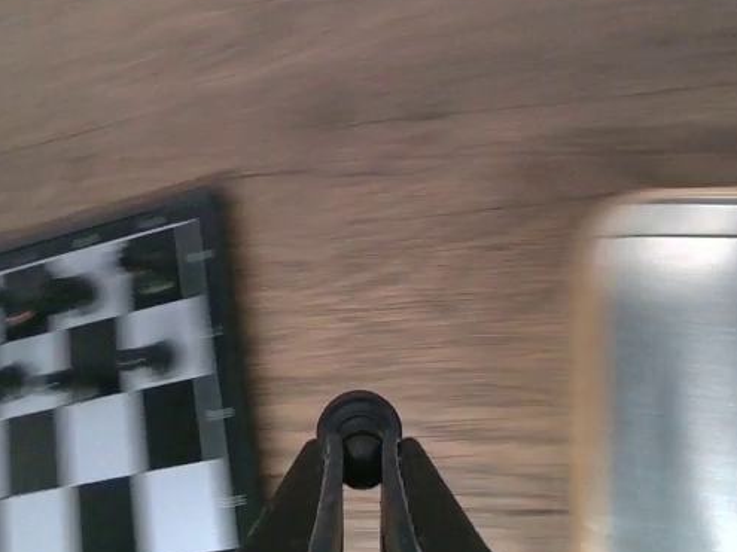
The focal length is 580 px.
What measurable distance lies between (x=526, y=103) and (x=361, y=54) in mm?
75

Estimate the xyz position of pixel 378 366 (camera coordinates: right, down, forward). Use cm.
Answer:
(0.4, 3.5, 22.6)

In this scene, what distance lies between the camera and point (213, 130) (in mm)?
263

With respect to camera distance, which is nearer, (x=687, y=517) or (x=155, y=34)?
(x=687, y=517)

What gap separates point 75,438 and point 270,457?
0.079m

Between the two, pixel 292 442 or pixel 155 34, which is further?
pixel 155 34

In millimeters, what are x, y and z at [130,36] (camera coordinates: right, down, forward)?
(-120, -120, 284)

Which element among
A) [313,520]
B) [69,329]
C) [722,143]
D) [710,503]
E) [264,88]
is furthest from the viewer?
[264,88]

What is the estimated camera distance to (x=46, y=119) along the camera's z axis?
0.285 meters

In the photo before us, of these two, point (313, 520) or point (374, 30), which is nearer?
point (313, 520)

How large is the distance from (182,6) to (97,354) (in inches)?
6.81

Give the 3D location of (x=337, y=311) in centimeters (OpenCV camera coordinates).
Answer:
(-1.3, 1.4, 23.4)

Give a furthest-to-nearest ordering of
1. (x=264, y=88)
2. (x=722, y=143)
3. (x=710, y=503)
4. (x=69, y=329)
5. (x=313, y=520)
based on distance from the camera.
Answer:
(x=264, y=88), (x=69, y=329), (x=722, y=143), (x=710, y=503), (x=313, y=520)

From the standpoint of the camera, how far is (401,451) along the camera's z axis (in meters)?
0.085

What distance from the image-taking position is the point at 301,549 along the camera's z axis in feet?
0.199

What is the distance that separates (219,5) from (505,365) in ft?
0.700

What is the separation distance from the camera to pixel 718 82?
21.9 cm

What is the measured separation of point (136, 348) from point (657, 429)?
19.5 centimetres

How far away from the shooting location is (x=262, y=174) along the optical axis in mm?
253

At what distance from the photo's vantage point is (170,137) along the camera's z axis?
0.876ft

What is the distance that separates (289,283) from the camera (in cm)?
24.0

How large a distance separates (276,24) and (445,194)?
11.7cm

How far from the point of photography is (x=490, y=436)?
0.213 m
